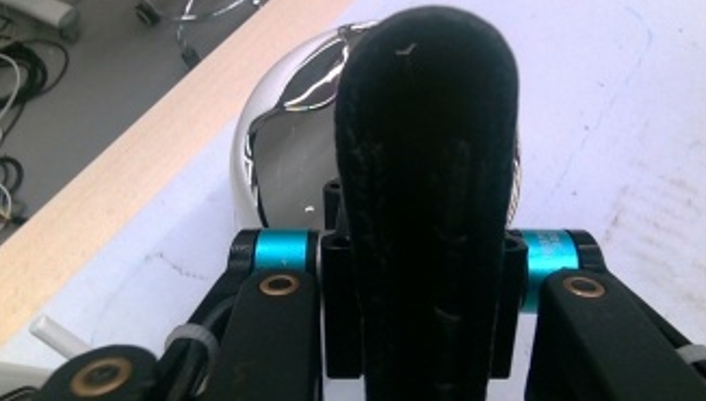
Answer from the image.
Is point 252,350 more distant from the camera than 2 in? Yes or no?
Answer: yes
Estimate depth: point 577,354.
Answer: 2.5 in
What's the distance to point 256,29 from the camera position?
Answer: 15.4 in
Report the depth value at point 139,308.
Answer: 10.9 in
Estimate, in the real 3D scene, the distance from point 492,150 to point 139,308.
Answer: 10.5 in
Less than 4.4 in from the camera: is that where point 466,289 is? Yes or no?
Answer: yes
